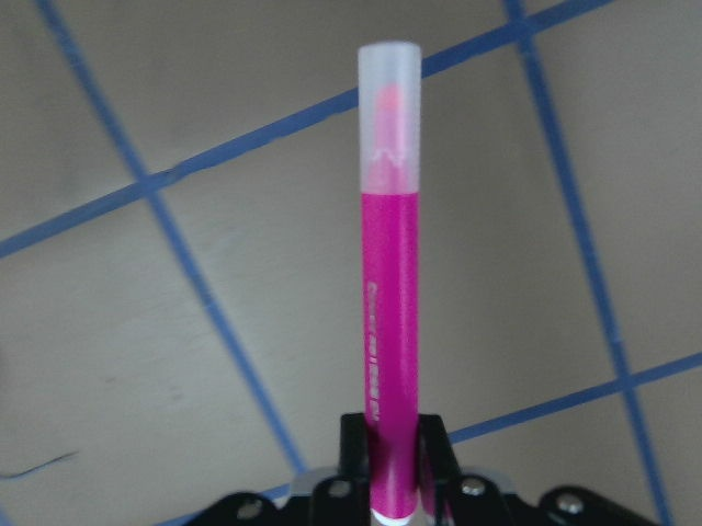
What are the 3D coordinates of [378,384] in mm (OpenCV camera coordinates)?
(7, 32, 138)

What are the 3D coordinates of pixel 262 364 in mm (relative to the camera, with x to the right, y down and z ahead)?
(-62, 69, 352)

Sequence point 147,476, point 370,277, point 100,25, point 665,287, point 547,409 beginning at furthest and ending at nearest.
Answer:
point 147,476
point 547,409
point 665,287
point 100,25
point 370,277

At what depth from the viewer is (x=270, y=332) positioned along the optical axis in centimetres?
34.4

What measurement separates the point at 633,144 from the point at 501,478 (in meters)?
0.249

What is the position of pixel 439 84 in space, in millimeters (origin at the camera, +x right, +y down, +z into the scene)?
(49, -102, 290)

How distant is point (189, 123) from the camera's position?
0.300 metres

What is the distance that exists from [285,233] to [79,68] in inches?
5.93

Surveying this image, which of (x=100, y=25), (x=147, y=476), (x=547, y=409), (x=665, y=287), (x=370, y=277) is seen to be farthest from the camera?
(x=147, y=476)

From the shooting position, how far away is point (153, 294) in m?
0.336

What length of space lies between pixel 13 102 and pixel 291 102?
0.164 metres

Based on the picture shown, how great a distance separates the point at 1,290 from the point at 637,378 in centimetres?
43.3

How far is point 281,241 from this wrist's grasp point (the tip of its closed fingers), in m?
0.187

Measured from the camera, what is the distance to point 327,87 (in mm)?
292

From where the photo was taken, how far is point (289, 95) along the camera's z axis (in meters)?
0.294

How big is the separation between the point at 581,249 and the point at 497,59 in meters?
0.127

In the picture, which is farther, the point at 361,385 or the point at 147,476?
the point at 147,476

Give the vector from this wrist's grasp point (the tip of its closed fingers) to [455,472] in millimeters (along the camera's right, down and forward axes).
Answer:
(12, -8, -39)

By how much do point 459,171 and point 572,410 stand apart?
189mm

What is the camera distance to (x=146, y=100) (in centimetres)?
29.6

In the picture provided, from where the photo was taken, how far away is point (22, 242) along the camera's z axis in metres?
0.326

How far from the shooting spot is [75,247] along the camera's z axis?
32.7 cm

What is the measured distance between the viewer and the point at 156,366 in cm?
35.4

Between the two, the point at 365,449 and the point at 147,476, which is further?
the point at 147,476

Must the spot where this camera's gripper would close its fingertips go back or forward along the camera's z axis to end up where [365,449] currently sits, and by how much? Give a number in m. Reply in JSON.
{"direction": "back", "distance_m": 0.025}

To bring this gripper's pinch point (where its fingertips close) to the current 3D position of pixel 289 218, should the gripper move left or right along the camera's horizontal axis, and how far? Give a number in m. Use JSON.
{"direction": "left", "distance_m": 0.052}
